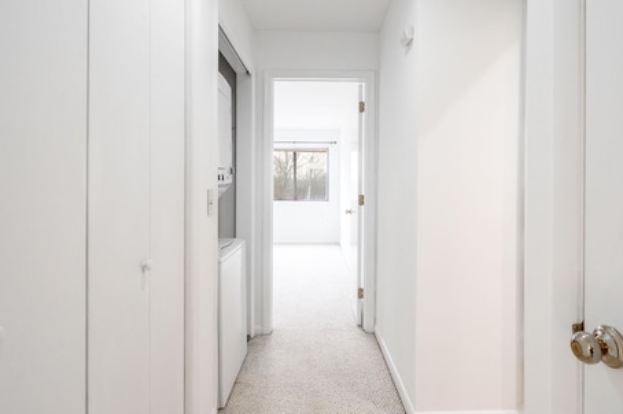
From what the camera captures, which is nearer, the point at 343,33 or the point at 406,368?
the point at 406,368

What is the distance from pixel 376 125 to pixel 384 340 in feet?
5.37

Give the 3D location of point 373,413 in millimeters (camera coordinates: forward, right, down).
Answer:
(2062, 340, 1103)

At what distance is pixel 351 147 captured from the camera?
679 cm

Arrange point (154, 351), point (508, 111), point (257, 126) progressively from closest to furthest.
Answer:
1. point (154, 351)
2. point (508, 111)
3. point (257, 126)

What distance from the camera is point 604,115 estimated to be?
0.67m

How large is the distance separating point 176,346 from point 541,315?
4.09 ft

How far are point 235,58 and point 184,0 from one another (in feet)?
3.54

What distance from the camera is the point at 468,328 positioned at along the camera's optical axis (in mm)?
1891

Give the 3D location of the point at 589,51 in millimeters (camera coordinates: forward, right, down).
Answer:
(706, 533, -298)

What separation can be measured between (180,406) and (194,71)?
1329mm

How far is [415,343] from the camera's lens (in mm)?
1917

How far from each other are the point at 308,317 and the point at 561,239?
3.05 meters

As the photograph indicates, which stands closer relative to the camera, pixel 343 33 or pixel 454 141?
pixel 454 141

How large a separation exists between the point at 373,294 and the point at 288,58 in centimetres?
203

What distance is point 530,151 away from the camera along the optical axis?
0.91 m

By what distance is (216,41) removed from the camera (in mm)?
1880

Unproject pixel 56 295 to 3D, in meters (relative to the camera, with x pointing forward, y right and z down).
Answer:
(0.79, -0.50, 0.18)

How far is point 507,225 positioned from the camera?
1.87 metres

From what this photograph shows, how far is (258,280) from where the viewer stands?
311 centimetres

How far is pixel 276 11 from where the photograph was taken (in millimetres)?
2733

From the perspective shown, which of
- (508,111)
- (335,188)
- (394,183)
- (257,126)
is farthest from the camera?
(335,188)

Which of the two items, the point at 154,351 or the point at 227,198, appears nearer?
the point at 154,351
